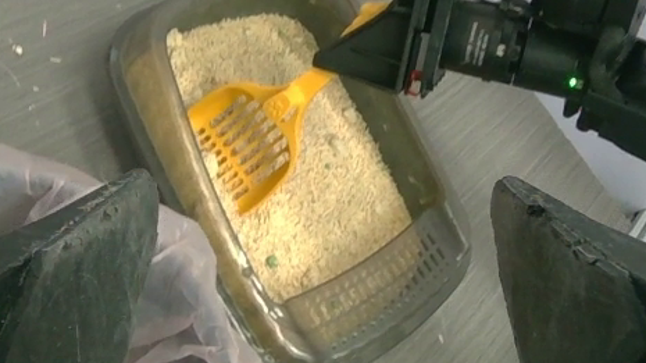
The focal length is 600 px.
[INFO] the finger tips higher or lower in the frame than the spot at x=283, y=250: higher
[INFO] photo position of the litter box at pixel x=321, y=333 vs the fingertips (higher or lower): lower
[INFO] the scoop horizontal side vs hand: left
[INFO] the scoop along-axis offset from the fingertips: 257 millimetres
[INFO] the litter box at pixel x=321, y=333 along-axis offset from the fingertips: 85 millimetres
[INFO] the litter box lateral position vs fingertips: left: 6 millimetres
